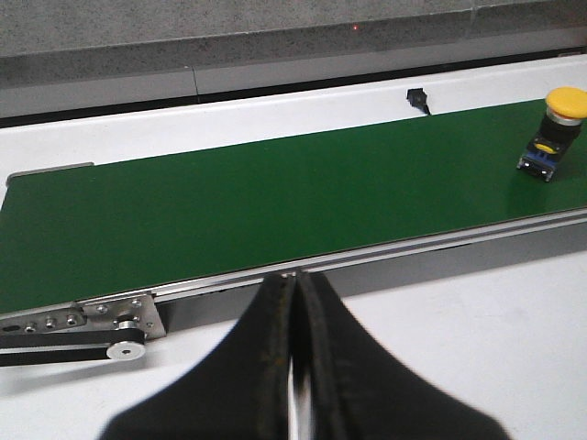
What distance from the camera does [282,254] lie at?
356 millimetres

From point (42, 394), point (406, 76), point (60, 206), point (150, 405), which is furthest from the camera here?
point (406, 76)

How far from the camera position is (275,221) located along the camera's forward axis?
0.379 meters

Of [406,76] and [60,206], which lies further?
[406,76]

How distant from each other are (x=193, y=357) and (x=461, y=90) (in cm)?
49.4

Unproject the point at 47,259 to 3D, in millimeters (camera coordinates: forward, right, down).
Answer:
(356, -194, 47)

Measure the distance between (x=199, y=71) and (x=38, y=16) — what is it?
8.40 inches

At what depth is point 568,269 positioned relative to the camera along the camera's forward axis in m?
0.422

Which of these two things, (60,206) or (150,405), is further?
(60,206)

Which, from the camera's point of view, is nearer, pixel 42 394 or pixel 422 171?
pixel 42 394

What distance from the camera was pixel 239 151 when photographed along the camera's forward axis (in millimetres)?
439

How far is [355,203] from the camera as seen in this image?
0.391 meters

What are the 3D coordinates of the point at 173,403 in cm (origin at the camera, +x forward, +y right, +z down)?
(6.0, -1.6, 2.7)

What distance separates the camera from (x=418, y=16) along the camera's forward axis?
0.575 meters

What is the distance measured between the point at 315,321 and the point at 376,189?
323mm

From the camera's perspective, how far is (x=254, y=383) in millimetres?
66

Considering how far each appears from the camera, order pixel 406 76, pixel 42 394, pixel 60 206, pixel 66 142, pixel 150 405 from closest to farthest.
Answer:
pixel 150 405
pixel 42 394
pixel 60 206
pixel 66 142
pixel 406 76

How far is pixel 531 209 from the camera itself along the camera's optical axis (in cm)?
38.2

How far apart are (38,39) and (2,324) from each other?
1.193 feet

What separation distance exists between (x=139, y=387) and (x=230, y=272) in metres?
0.116

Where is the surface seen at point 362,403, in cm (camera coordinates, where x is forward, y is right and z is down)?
(6.1, 0.9, 2.8)

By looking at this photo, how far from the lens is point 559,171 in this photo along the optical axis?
1.350 feet
